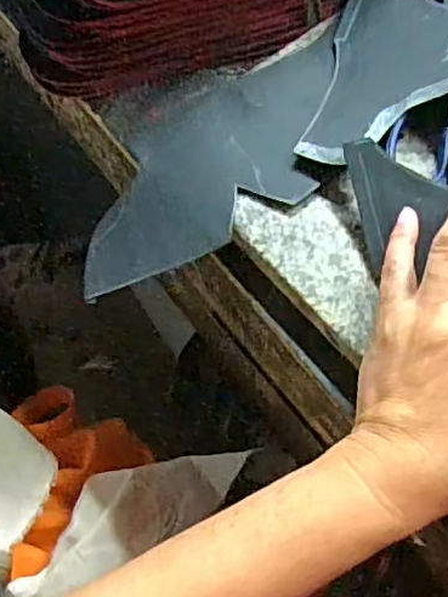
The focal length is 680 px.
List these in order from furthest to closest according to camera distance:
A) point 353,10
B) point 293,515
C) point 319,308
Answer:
point 353,10 > point 319,308 > point 293,515

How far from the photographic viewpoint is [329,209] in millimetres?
372

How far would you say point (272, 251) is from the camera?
362 millimetres

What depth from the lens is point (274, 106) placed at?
0.399 metres

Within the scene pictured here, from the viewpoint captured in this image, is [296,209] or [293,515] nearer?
[293,515]

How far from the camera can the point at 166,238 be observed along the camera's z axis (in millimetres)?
373

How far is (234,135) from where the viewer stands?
1.280 feet

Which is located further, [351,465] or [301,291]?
[301,291]

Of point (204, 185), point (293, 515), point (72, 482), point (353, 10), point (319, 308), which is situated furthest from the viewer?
point (72, 482)

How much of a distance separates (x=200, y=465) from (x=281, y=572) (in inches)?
12.60

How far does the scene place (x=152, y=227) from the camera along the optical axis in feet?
1.233

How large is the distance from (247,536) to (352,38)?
0.971 ft

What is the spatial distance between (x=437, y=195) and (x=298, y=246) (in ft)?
0.248

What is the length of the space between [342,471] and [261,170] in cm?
17.5

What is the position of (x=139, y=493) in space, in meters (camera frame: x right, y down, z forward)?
(-0.068, 0.157, 0.539)

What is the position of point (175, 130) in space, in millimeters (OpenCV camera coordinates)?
(-28, -96, 397)

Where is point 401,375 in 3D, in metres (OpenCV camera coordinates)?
(0.080, 0.035, 0.300)

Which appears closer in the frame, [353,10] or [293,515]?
[293,515]

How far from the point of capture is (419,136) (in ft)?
1.270

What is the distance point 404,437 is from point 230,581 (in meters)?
0.097

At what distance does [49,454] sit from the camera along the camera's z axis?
0.545 m

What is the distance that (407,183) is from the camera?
1.139 feet

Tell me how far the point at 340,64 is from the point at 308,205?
95 mm
